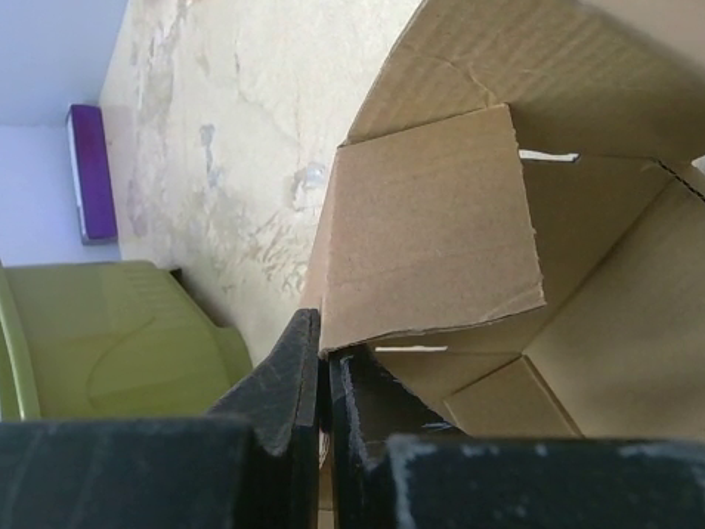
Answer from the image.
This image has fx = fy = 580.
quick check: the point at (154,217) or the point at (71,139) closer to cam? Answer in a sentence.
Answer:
Checking the point at (154,217) against the point at (71,139), the one with less depth is the point at (154,217).
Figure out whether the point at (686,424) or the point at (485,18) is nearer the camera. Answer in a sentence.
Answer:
The nearer to the camera, of the point at (485,18) and the point at (686,424), is the point at (485,18).
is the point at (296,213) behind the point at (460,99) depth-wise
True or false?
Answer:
true
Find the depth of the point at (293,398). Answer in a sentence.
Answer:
From the viewpoint of this photo, the point at (293,398) is 8.9cm away.
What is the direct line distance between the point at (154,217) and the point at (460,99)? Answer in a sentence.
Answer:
Taking depth into account, the point at (154,217) and the point at (460,99) are 56.9cm apart.
